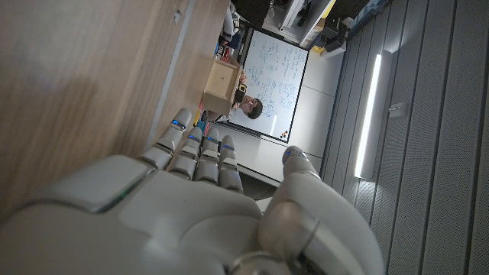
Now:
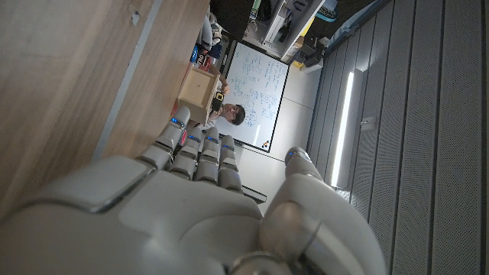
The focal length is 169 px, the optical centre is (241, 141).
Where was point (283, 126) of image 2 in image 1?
[302, 115]
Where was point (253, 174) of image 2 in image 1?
[273, 164]
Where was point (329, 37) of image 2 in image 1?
[353, 17]
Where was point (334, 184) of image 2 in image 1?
[357, 175]
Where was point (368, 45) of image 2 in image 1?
[400, 22]
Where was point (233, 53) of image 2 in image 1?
[249, 41]
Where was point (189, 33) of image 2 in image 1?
[214, 28]
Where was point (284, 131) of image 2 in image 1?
[303, 121]
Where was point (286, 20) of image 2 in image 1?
[306, 2]
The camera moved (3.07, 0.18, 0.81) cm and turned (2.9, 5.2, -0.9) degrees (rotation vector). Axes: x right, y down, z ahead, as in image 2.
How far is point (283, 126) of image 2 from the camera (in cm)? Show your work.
Same point in image 1: (302, 115)
Lens distortion: small
Corrected for the turn = (302, 115) rotated by (-2.9, -5.2, 0.9) degrees = (285, 125)
Shift in x = 285 - 283 = 2 px, too small to triangulate
Estimated depth ≈ 239.6 cm
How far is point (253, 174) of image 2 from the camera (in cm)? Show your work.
Same point in image 1: (273, 164)
Lens distortion: small
Corrected for the turn = (273, 164) rotated by (-2.9, -5.2, 0.9) degrees = (257, 173)
Shift in x = 257 - 253 = 4 px, too small to triangulate
Estimated depth ≈ 224.2 cm
